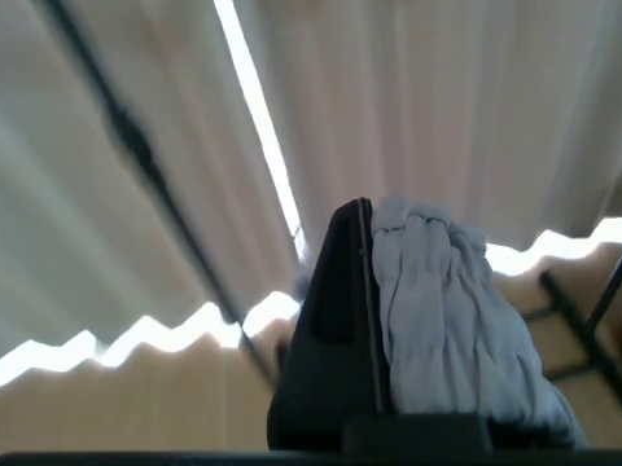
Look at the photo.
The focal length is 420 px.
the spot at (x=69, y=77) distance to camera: 680 millimetres
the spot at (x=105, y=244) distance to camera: 944 millimetres
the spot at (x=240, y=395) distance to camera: 1064 millimetres
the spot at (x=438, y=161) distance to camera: 867 millimetres
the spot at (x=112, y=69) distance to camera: 671 millimetres
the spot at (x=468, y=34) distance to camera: 663 millimetres
